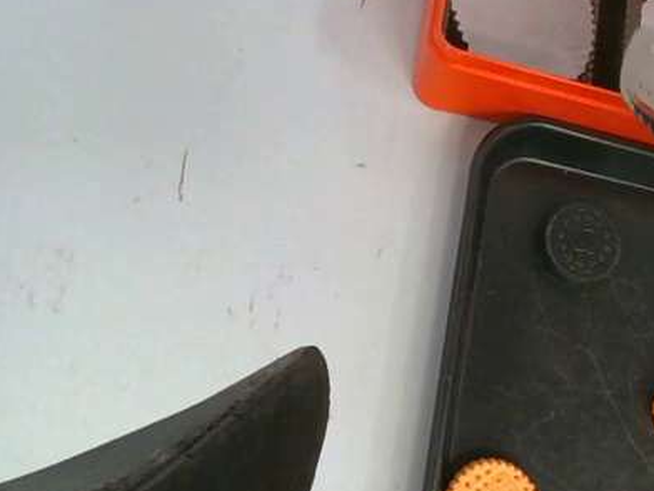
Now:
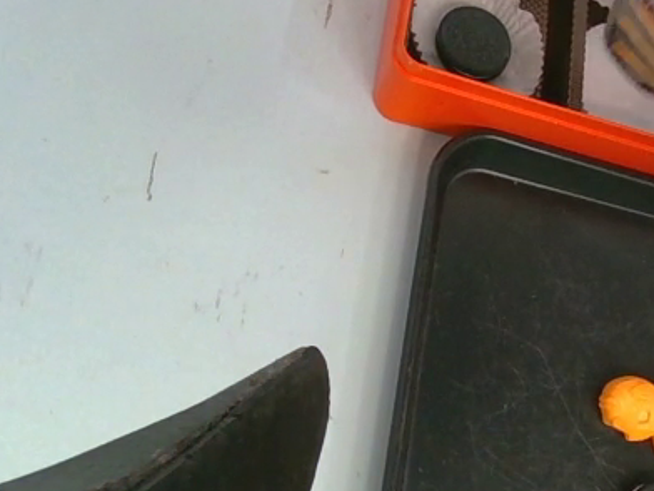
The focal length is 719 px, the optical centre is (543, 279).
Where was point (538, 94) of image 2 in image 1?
[589, 74]
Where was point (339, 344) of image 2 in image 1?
[376, 350]
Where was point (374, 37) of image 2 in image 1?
[413, 17]
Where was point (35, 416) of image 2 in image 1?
[70, 427]
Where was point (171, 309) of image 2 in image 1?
[204, 315]
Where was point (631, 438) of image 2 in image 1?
out of view
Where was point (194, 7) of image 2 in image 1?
out of view
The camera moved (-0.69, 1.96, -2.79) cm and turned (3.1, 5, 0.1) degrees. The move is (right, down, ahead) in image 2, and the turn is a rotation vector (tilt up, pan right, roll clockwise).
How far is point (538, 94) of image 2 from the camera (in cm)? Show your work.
In image 1: (589, 74)
Lens distortion: small
Corrected for the turn = (589, 74) rotated by (-3.1, -5, -0.1) degrees = (526, 116)
Shift in y = 116 - 94 = 22 px
Pixels from centre = 116 - 279 = -163 px
Depth = (focal length × move down - pixels from centre × move ahead) / shift = (719 × 1.96 - (-163) × (-2.79)) / 22 = (1409.24 - 454.77) / 22 = 954.47 / 22 = 43.4 cm
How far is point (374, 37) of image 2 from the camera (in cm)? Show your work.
In image 1: (413, 17)
Lens distortion: small
Corrected for the turn = (413, 17) rotated by (-3.1, -5, -0.1) degrees = (350, 56)
Shift in x = 350 - 374 = -24 px
Pixels from centre = 350 - 543 = -193 px
Depth = (focal length × move right - pixels from centre × move ahead) / shift = (719 × (-0.69) - (-193) × (-2.79)) / (-24) = (-496.11 - 538.47) / (-24) = -1034.58 / (-24) = 43.1 cm
